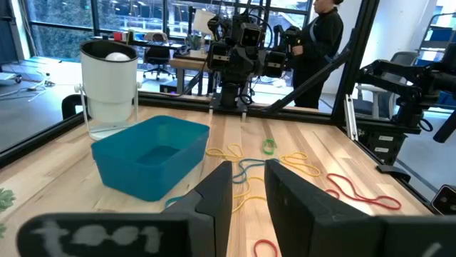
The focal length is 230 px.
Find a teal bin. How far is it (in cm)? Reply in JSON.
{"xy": [146, 157], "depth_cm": 45.7}
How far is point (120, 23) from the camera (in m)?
3.73
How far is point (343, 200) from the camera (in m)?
0.40
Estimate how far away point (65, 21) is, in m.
3.79
